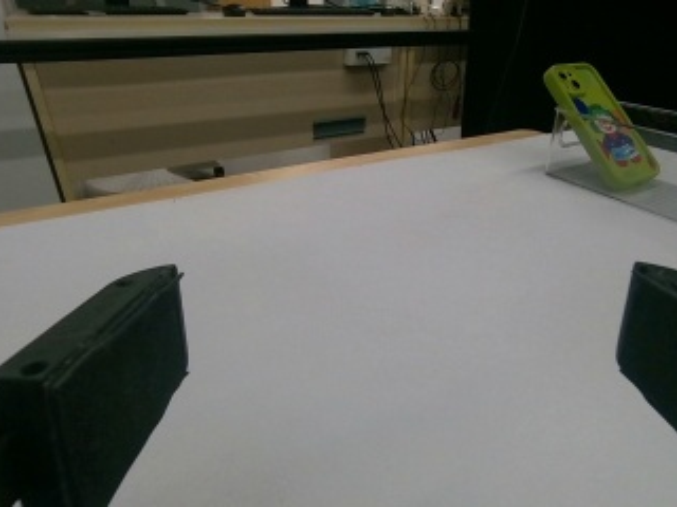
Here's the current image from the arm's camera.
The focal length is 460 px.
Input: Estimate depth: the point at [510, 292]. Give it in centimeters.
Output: Roughly 30.1 centimeters.
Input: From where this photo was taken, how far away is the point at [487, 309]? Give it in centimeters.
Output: Maybe 28.5 centimeters.
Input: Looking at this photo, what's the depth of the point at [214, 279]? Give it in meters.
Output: That's 0.318 meters.
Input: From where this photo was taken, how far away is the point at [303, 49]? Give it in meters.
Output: Roughly 1.174 meters from the viewpoint.
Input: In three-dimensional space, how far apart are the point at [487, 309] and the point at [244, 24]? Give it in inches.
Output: 53.6 inches
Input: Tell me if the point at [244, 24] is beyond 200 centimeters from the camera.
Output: No.
